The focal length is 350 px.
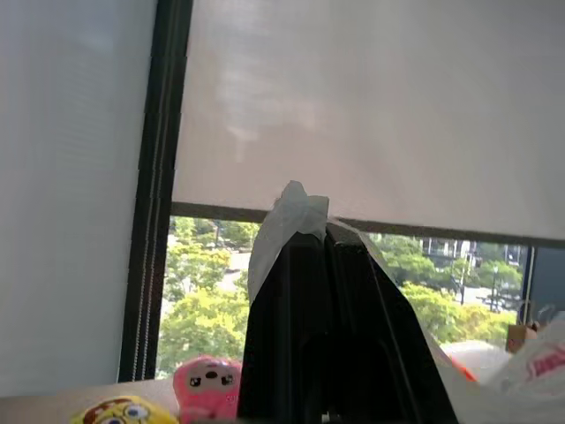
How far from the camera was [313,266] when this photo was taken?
71 mm

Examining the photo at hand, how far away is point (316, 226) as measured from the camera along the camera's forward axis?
0.305 ft

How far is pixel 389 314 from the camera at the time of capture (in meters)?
0.07

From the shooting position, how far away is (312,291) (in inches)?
2.64

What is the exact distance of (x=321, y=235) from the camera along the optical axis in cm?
8.8

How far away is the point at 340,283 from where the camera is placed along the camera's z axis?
68 mm

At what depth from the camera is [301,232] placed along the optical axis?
87 millimetres
